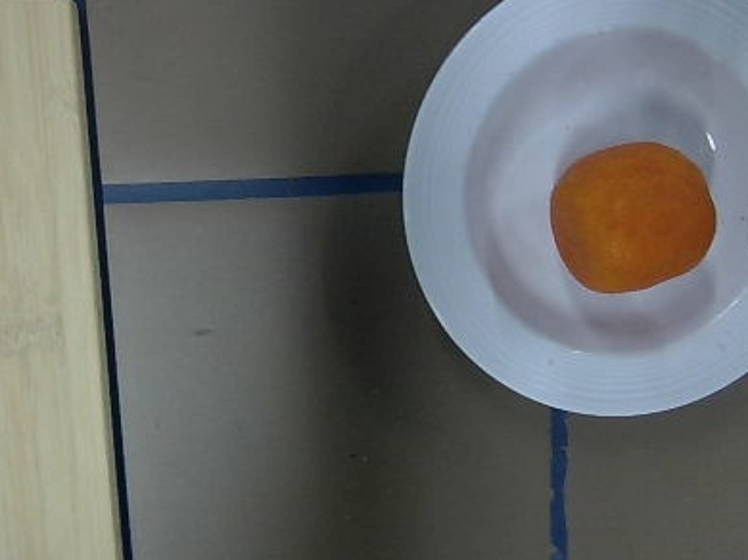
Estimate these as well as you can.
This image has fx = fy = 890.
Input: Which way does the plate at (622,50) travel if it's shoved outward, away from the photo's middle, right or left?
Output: right
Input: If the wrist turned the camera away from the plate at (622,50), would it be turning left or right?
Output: left
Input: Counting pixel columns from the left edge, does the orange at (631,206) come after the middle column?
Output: yes
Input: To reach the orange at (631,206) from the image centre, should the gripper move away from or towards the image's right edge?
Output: towards
